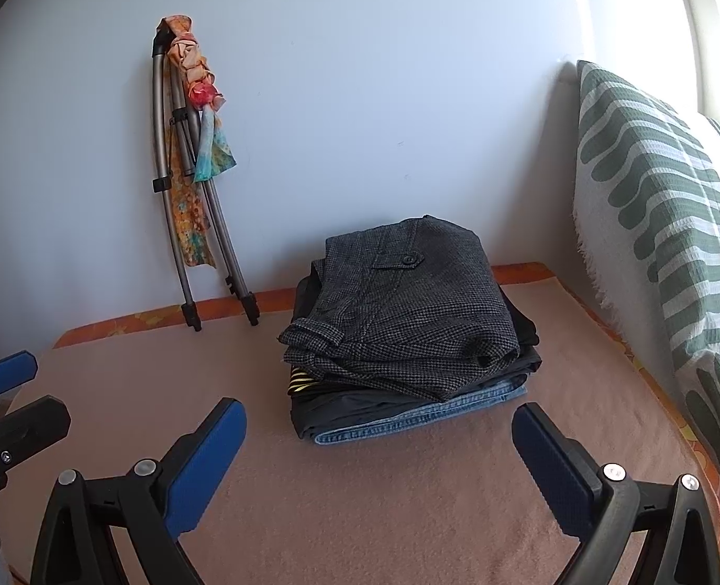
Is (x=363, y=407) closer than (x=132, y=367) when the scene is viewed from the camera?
Yes

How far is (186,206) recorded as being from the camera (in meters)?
0.442

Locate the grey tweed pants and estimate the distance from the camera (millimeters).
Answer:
[405,300], 305 millimeters

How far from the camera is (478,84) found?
16.36 inches

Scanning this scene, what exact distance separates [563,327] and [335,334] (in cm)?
33.8

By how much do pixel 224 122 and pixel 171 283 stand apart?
1.068 ft

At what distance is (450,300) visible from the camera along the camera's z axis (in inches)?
11.17

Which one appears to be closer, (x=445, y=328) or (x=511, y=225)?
(x=445, y=328)

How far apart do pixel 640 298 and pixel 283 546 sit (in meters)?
0.526

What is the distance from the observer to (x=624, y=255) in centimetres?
35.4

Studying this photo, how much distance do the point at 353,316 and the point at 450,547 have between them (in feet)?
0.762

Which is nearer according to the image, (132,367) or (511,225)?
(132,367)

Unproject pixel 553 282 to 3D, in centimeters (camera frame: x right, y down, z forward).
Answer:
(35.1, -2.0, 50.8)

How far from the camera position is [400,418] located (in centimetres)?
29.0

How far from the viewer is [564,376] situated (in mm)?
323

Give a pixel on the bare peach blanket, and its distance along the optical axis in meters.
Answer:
[373, 518], 0.220 meters

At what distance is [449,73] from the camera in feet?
1.336

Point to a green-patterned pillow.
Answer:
(686, 238)

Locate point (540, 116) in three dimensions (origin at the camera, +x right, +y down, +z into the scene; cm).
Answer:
(31.7, -31.7, 44.1)

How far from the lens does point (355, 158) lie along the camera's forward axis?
1.569 feet
